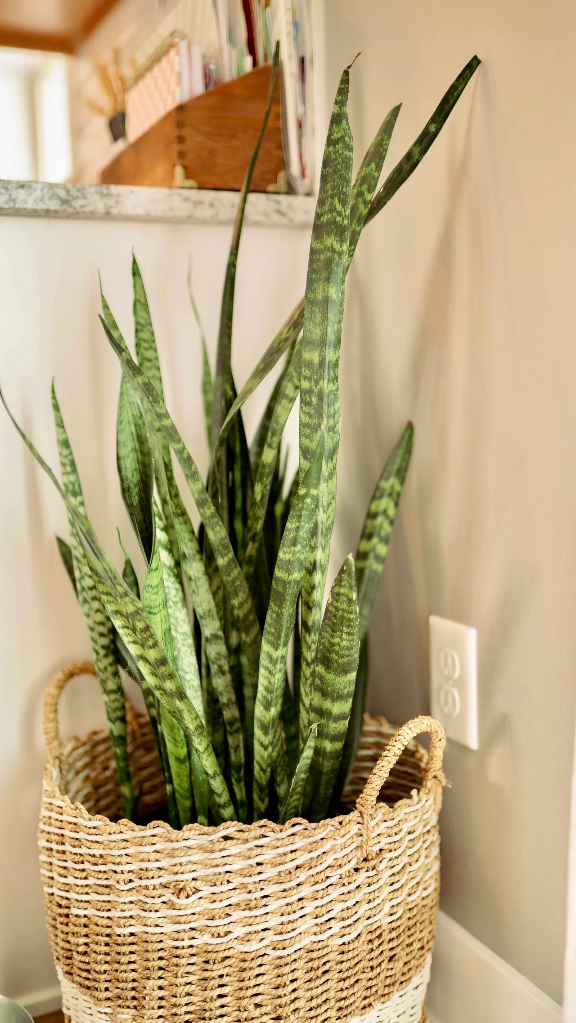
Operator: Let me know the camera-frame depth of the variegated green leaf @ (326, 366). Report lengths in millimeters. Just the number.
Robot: 864
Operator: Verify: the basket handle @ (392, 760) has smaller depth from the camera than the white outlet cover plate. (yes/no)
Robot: Yes
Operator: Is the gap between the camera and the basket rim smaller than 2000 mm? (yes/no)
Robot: Yes
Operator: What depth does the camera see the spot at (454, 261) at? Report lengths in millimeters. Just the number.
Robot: 1010
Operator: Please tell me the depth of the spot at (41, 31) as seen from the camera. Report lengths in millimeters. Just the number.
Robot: 1122
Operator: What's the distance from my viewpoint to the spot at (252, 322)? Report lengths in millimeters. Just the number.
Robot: 1208
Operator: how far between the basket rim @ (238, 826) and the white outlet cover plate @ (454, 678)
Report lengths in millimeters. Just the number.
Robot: 272
